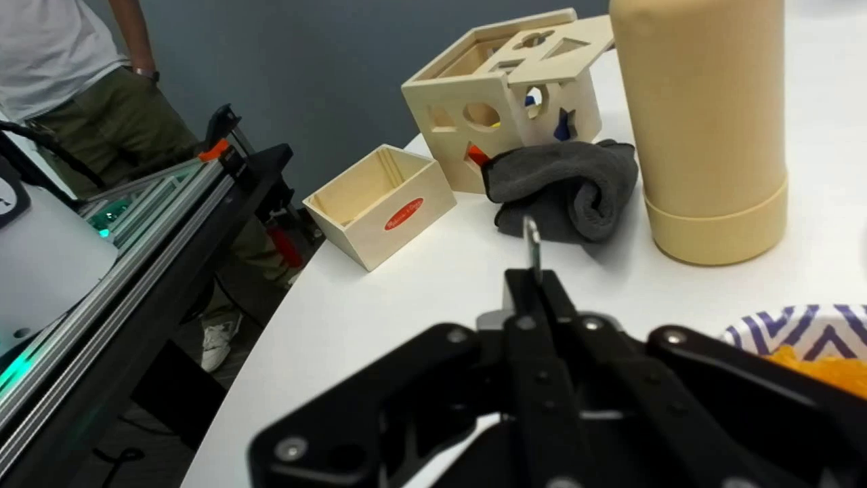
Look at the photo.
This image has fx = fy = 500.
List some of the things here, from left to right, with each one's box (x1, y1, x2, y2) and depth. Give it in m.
small wooden box: [303, 144, 456, 271]; 0.529 m
wooden shape sorter cube: [402, 9, 613, 193]; 0.453 m
gray cloth: [482, 140, 638, 243]; 0.417 m
beige bottle: [610, 0, 787, 264]; 0.281 m
blue patterned paper plate: [721, 304, 867, 361]; 0.273 m

